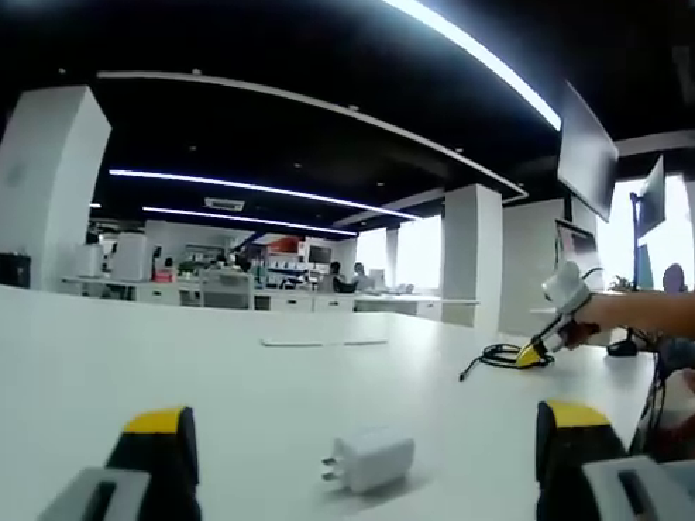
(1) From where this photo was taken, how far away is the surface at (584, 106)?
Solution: Roughly 69.9 centimeters.
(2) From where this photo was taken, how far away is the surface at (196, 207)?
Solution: Roughly 596.2 centimeters.
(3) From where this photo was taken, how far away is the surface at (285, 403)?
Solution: Roughly 30.1 centimeters.
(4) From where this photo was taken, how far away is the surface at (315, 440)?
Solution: Roughly 22.6 centimeters.
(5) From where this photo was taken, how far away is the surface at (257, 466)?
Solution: Roughly 17.3 centimeters.
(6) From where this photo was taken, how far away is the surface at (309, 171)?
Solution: Roughly 461.5 centimeters.
